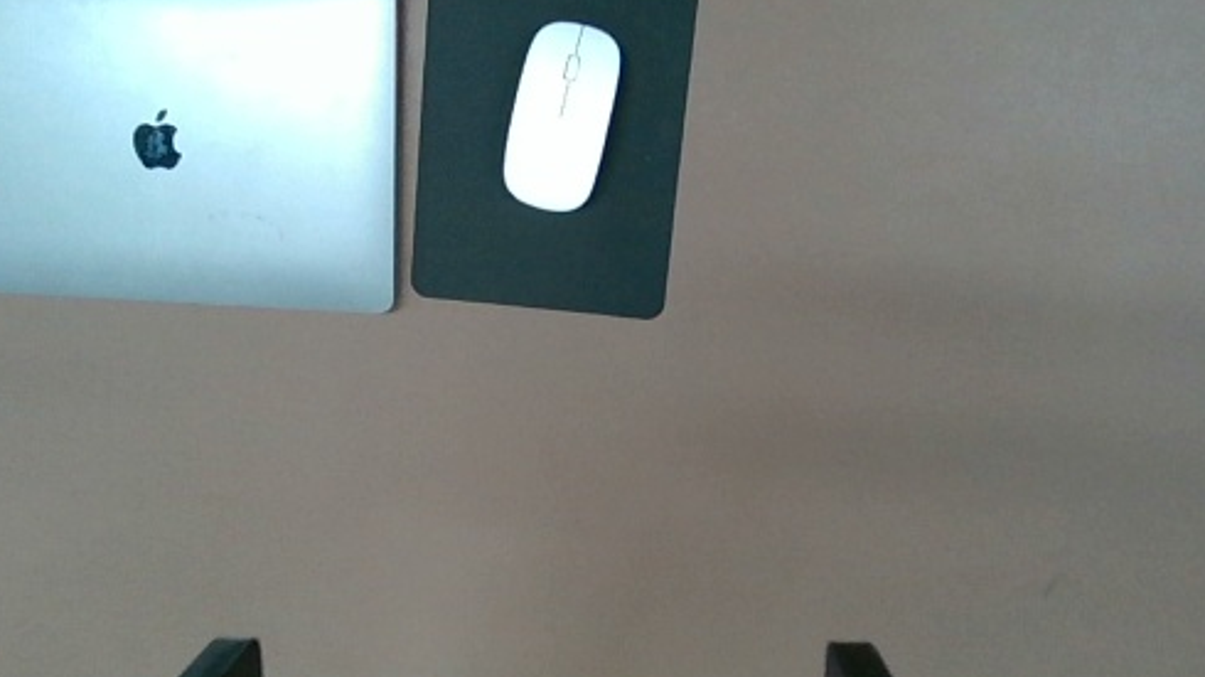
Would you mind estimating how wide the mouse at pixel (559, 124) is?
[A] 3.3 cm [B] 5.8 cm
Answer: B
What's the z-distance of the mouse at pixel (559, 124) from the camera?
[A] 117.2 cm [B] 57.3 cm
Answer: B
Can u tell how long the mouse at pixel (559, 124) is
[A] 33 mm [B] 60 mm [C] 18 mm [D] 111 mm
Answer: D
